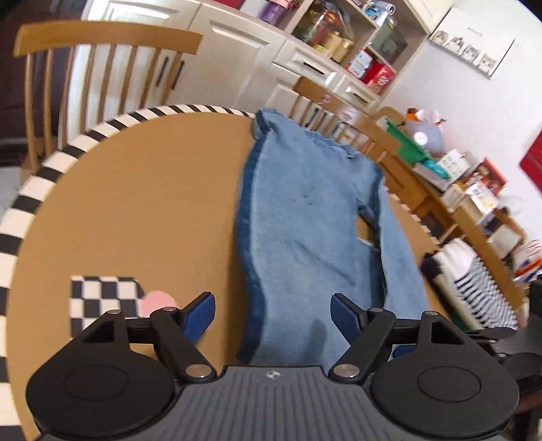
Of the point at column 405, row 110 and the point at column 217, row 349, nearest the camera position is the point at column 217, row 349.
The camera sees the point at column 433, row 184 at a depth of 90.0 centimetres.
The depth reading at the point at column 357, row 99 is 132.3 centimetres.
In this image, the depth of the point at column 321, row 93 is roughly 70.1 centimetres.
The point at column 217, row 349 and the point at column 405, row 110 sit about 173.3 centimetres from each other.
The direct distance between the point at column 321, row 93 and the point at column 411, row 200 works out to 61.2 centimetres.
